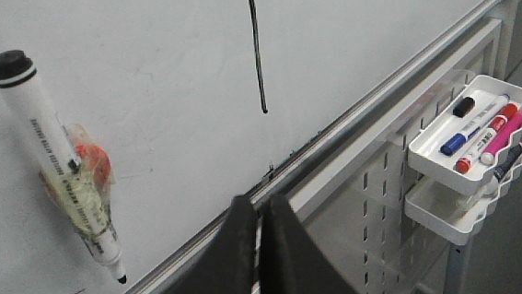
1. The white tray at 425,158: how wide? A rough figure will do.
About 9 centimetres.
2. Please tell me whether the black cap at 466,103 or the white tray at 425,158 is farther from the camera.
The black cap.
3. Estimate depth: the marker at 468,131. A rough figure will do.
About 56 centimetres.
